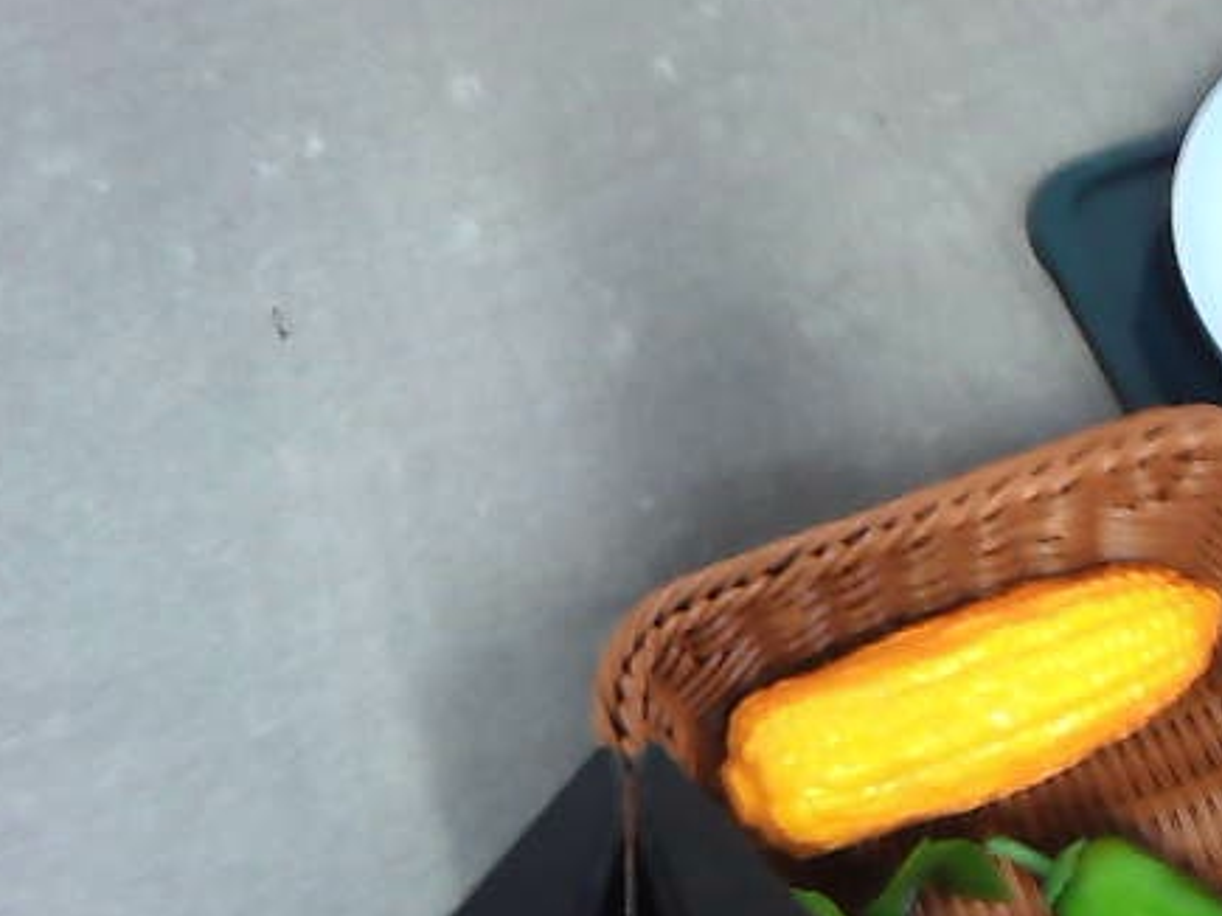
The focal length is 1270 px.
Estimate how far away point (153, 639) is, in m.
0.44
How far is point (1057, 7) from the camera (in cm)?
49.7
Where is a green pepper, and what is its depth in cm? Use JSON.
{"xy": [1136, 914], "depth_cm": 30.5}
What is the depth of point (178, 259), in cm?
51.4
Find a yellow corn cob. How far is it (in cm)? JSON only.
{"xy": [976, 703], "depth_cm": 31.9}
